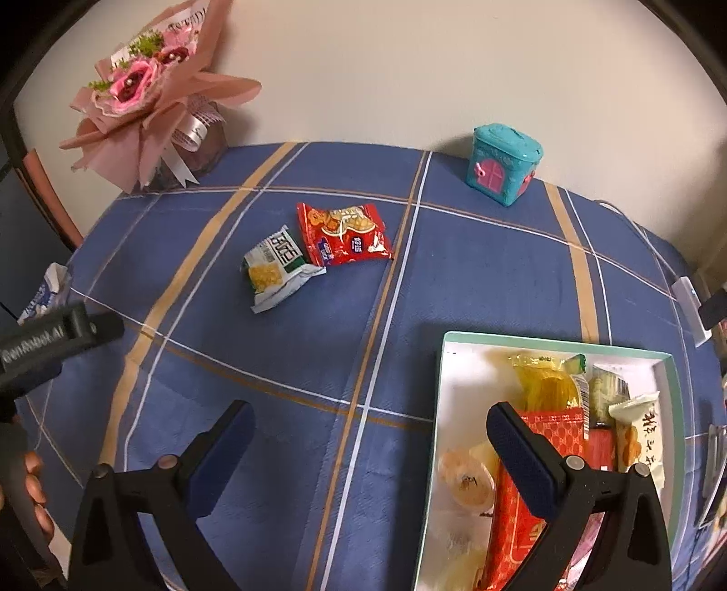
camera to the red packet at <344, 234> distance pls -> approximately 9.1 inches
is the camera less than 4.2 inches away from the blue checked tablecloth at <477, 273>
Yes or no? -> no
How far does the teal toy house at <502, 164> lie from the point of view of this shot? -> approximately 10.3 inches
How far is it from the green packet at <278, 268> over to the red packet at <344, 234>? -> approximately 2.5 inches
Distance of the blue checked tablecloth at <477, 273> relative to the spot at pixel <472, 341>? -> approximately 3.4 inches
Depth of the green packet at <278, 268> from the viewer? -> approximately 8.9 inches
